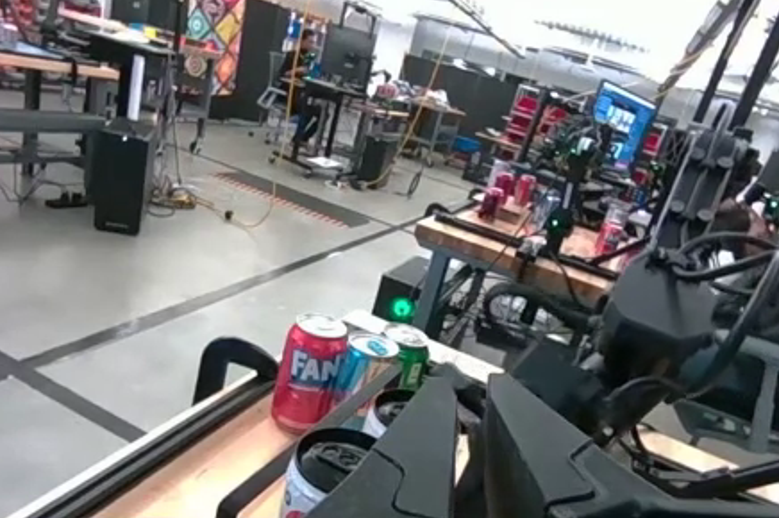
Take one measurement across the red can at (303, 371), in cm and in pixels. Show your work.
Actual span ≈ 6.8 cm
Edge pixels: (279, 366), (337, 380)
Apparent span = √((337 - 279)² + (380 - 366)²) = 60 px
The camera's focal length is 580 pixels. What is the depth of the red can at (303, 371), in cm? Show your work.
Depth = focal length × actual span / apparent span = 580 × 6.8 / 60 = 65.7 cm
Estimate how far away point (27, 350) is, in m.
2.186
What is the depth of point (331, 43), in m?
5.469
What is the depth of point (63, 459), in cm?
171.3
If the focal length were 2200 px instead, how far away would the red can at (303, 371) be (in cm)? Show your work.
Depth = focal length × actual span / apparent span = 2200 × 6.8 / 60 = 249.3 cm
